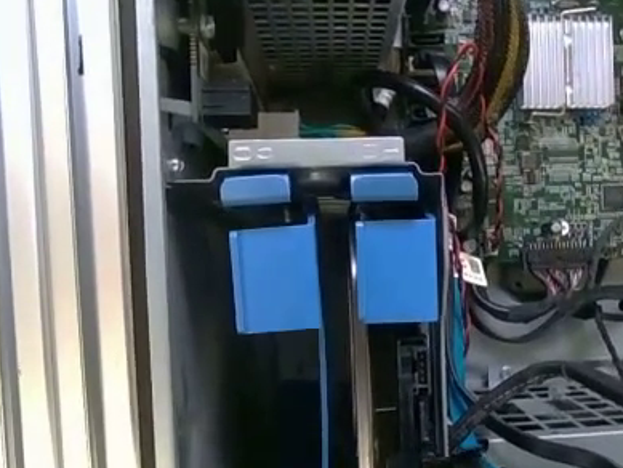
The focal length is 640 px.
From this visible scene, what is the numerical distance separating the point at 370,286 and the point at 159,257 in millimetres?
51

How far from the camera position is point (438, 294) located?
0.531 feet

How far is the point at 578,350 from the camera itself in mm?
302

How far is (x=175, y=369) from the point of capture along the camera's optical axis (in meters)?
0.15

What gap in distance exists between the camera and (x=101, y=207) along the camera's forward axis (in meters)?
0.31

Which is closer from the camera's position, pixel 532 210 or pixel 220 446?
pixel 220 446

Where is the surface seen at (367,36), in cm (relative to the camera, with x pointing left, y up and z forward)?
(-2.0, 7.0, 23.0)

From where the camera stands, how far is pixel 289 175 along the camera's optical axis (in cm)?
16.1

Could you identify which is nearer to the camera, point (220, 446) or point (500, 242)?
point (220, 446)

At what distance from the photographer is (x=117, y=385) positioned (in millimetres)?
304

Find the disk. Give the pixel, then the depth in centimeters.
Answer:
[396,268], 15.9 centimeters

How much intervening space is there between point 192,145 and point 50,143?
0.17 metres

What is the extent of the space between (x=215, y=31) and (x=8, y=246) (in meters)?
0.17

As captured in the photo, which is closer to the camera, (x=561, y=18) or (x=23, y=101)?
(x=561, y=18)

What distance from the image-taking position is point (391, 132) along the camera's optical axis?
248 millimetres

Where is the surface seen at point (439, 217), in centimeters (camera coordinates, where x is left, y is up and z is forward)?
(-3.3, 0.4, 16.3)

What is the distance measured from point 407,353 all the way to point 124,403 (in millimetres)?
186

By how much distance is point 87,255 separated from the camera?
30.9 cm
